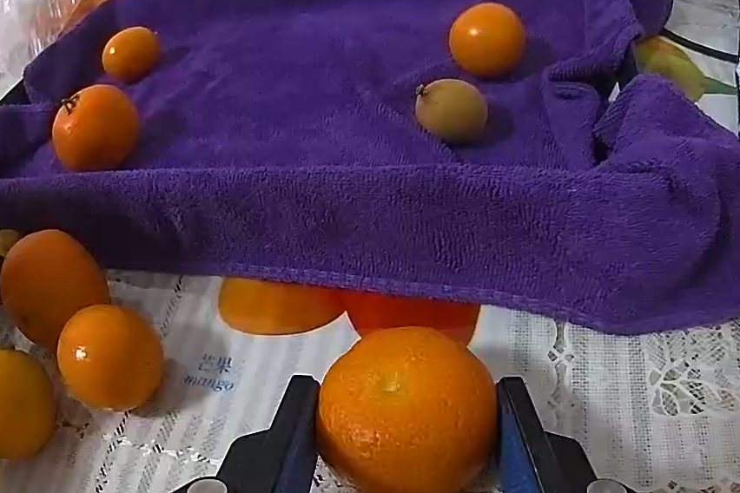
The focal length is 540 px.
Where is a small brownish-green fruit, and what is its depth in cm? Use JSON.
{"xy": [451, 108], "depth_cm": 17.6}
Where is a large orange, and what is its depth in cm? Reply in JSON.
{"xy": [407, 406], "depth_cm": 10.0}
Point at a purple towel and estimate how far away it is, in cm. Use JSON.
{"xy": [301, 42], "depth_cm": 26.9}
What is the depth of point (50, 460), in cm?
13.0
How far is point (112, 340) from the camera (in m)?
0.128
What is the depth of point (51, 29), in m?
0.345
